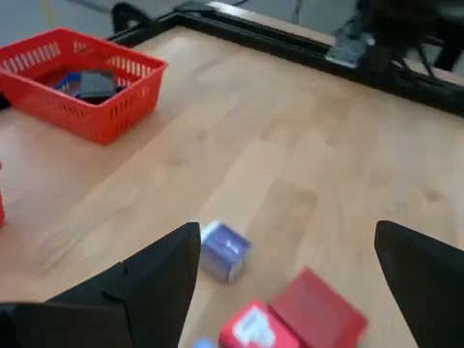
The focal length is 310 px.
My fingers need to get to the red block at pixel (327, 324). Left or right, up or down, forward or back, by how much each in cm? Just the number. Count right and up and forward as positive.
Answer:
[3.5, -10.4, 6.2]
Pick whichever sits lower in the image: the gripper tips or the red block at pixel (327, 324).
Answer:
the red block at pixel (327, 324)
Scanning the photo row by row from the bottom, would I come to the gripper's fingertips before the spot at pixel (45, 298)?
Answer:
no
